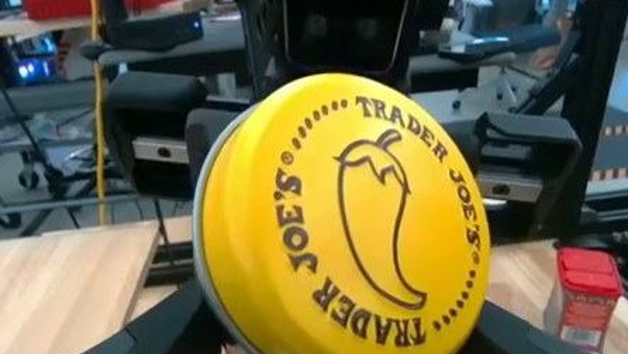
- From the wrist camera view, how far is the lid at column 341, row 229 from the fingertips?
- 4.5 centimetres
